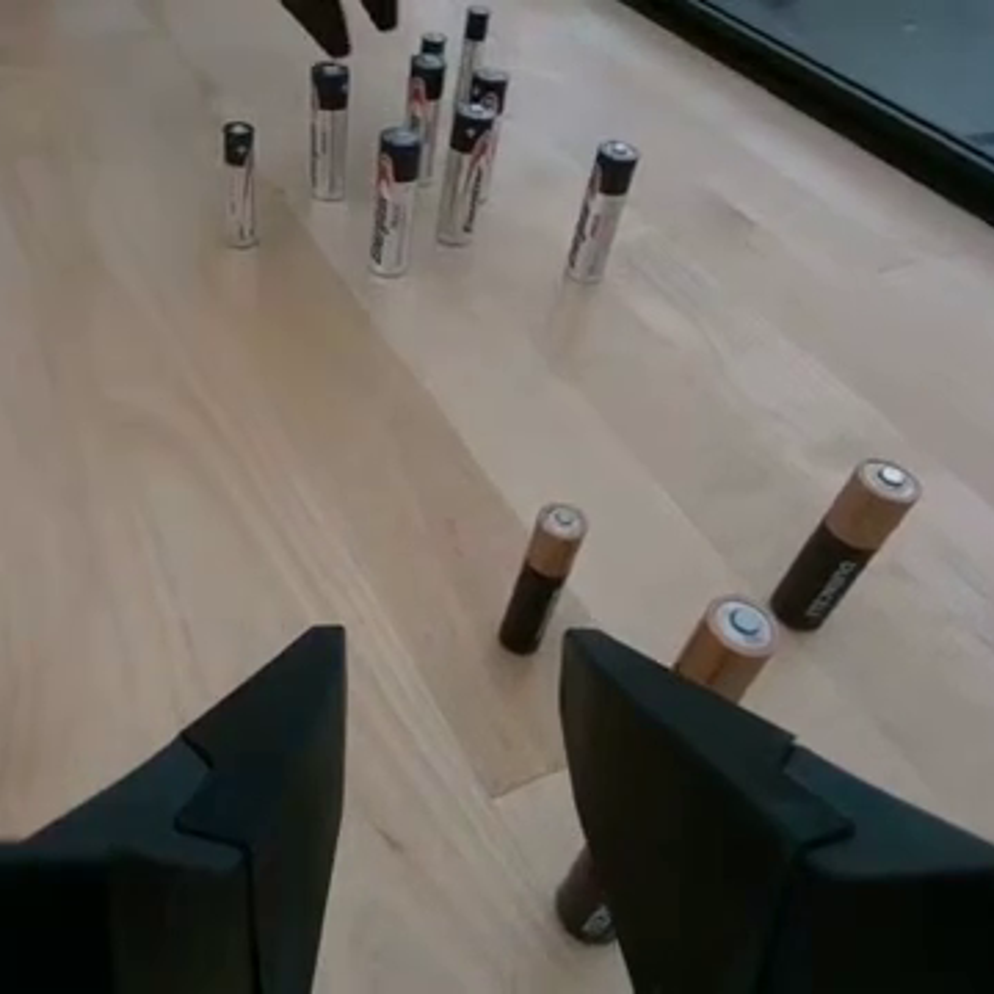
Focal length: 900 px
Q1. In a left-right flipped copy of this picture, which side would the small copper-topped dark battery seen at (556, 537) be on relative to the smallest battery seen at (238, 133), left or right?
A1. left

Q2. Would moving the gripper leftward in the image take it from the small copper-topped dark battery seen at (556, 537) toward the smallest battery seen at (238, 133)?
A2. yes

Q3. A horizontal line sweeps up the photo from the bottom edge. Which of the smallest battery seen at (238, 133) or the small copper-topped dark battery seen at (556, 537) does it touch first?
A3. the small copper-topped dark battery

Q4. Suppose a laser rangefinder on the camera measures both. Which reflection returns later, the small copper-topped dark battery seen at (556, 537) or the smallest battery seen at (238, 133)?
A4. the smallest battery

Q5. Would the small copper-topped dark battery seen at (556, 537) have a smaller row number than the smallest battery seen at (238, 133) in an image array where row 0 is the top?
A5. no

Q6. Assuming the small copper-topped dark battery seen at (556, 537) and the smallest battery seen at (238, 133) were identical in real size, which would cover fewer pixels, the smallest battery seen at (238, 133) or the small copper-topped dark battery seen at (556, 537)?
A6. the smallest battery

